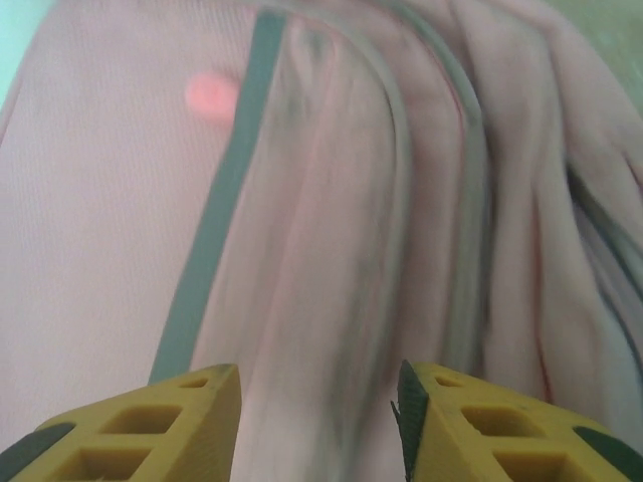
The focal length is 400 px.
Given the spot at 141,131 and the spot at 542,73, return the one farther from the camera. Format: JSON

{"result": "spot at 141,131"}

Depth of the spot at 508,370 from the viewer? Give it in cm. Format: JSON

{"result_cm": 10.2}

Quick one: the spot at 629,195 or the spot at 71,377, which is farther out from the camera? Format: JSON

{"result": "spot at 71,377"}

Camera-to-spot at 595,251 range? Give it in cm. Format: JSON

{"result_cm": 10.5}

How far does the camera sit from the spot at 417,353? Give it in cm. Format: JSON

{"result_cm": 10.6}

